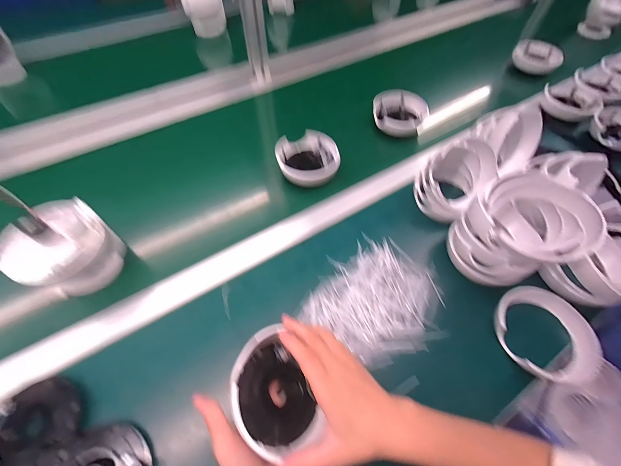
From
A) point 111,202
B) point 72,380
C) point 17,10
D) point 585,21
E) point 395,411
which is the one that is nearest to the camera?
point 395,411

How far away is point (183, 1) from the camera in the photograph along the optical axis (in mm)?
868

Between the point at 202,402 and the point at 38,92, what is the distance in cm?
109.6

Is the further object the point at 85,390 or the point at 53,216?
the point at 53,216

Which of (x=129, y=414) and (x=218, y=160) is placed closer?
(x=129, y=414)

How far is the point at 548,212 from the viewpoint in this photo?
40.0 centimetres

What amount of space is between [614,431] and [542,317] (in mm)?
719

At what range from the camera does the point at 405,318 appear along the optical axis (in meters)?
0.39

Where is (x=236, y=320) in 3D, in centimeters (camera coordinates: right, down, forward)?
(-10.5, 12.4, 39.3)

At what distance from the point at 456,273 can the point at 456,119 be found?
1.354 ft

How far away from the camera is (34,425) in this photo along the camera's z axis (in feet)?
1.02

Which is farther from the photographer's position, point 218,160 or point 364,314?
point 218,160

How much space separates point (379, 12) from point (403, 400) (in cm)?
153.0

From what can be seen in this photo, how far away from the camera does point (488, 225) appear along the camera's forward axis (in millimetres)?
366

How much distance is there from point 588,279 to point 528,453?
0.25m

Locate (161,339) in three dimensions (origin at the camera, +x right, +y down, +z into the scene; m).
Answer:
(-0.202, 0.144, 0.375)

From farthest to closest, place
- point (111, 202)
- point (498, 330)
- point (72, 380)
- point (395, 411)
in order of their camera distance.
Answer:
point (111, 202) → point (498, 330) → point (72, 380) → point (395, 411)

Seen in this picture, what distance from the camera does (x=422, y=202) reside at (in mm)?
496

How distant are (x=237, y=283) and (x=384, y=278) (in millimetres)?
226

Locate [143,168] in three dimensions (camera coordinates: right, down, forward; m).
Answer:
(-0.390, -0.149, 0.644)

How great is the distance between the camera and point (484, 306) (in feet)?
1.36

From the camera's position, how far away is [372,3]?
1.25 metres

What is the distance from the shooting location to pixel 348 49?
143.3 cm
